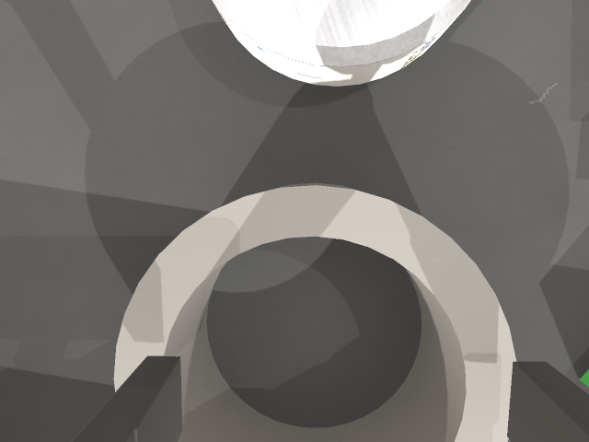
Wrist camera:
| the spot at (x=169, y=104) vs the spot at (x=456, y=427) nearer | spot at (x=456, y=427) |
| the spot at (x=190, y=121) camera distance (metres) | 0.158 |
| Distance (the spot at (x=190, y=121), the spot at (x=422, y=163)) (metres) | 0.080 |
